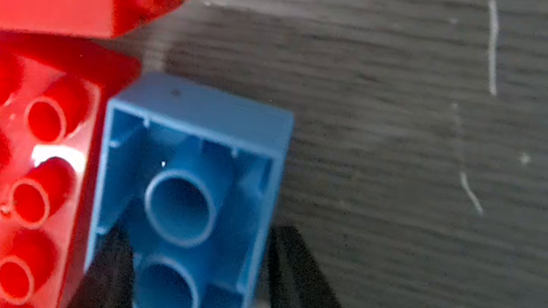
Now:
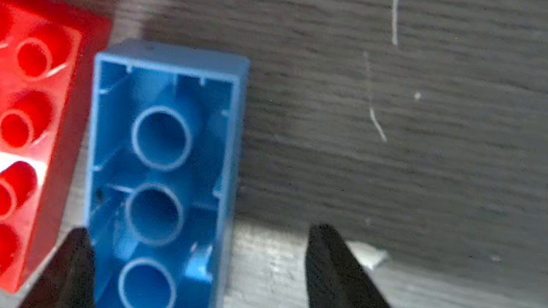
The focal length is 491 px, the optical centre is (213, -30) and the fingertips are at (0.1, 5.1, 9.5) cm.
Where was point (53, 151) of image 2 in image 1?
[75, 224]
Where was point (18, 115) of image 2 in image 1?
[32, 185]
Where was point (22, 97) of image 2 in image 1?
[36, 165]
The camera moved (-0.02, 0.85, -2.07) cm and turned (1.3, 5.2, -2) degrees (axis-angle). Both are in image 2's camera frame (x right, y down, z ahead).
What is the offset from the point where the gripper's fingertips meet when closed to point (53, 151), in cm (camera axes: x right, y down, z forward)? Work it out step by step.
In image 1: (75, 224)
Lens distortion: small
Without the rotation = (75, 224) rotated by (-1.3, -5.2, 2) degrees = (14, 241)
Parallax in y = 241 - 151 = 90 px
Pixels from centre = 241 - (-30) = 271 px
Depth = (focal length * move down - pixels from centre * move ahead) / parallax = (491 * 0.85 - 271 * (-2.07)) / 90 = (417.35 - (-560.97)) / 90 = 978.32 / 90 = 10.9 cm
Right of the camera: about -3.5 cm
Down from the camera: about 3.8 cm
From the fingertips = (right, down, depth) - fingertips = (-3.5, 3.8, 10.9) - (0.1, 5.1, 9.5) = (-3.6, -1.3, 1.4) cm
Between the fingers? no
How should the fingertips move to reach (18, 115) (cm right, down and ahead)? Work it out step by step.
In image 1: (32, 185)
Lens distortion: small
Without the rotation = (32, 185) rotated by (-1.3, -5.2, 2) degrees = (-31, 200)
Parallax in y = 200 - 115 = 85 px
Pixels from centre = 200 - (-30) = 230 px
Depth = (focal length * move down - pixels from centre * move ahead) / parallax = (491 * 0.85 - 230 * (-2.07)) / 85 = (417.35 - (-476.1)) / 85 = 893.45 / 85 = 10.5 cm
Right of the camera: about -4.2 cm
Down from the camera: about 2.9 cm
From the fingertips = (right, down, depth) - fingertips = (-4.2, 2.9, 10.5) - (0.1, 5.1, 9.5) = (-4.3, -2.2, 1.0) cm
Between the fingers? no
